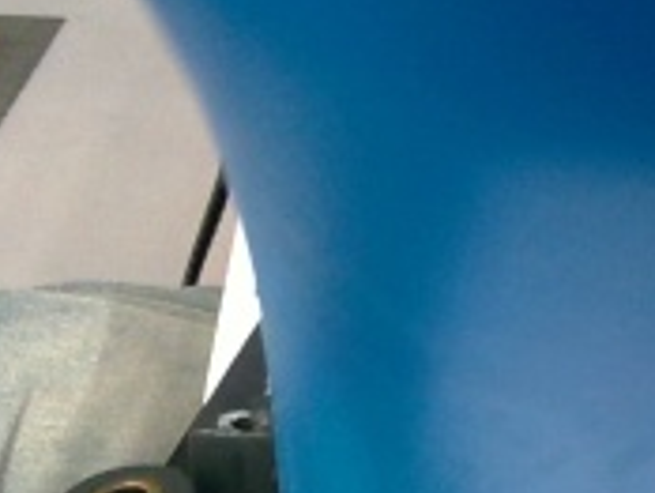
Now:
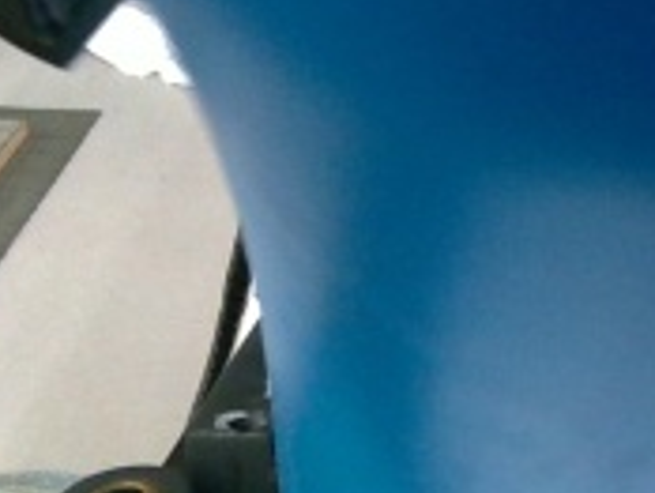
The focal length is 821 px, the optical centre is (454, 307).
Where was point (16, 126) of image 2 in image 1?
out of view
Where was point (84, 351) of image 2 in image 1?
[64, 246]
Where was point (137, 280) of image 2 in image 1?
[111, 180]
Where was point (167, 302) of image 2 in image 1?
[141, 201]
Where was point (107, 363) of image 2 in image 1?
[87, 256]
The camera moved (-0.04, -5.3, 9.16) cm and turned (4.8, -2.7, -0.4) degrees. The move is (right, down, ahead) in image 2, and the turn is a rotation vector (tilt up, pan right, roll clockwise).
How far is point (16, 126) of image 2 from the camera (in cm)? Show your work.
Same point in image 1: out of view, so can't triangulate
Depth by eye ≈ 151.2 cm
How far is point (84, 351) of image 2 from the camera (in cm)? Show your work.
Same point in image 1: (64, 246)
Lens distortion: small
Without the rotation = (64, 246) rotated by (-4.8, 2.7, 0.4) degrees = (112, 313)
Shift in y = 313 - 351 = -38 px
Pixels from centre = 313 - 307 = 6 px
Depth = (focal length · move down - pixels from centre · move ahead) / shift = (821 · (-5.3) - 6 · 9.16) / (-38) = (-4351.3 - 54.96) / (-38) = -4406.26 / (-38) = 116.0 cm
